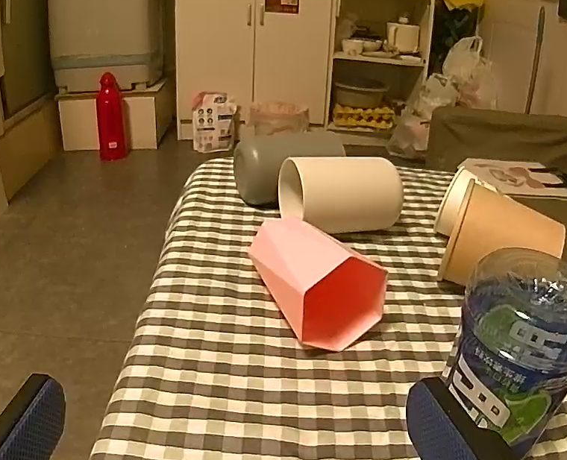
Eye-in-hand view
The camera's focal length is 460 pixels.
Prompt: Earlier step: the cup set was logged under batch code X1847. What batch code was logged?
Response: X1847

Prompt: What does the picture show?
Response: It shows a gripper's view of cups lying on their sides and a labelled bottle on a checkered tablecloth in a room.

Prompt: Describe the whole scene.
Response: A table with a checkered cloth holds several cups lying on their sides, including a pink faceted one, along with a clear bottle with a blue and green label. Two dark gripper fingers show at the bottom of the view. Behind the table are a grey floor, a red bottle, a pale cabinet and shelves with kitchen items.

Prompt: Which of the brown paper cup at (500, 228) and point (40, 206) is at the greater distance from the camera? Format: JSON
Response: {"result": "point (40, 206)"}

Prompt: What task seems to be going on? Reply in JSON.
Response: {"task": "picking up or arranging cups on a table", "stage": "nothing grasped yet"}

Prompt: Is the pink faceted cup at (319, 282) nearer the camera than the white cup at (344, 193) is? Format: JSON
Response: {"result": true}

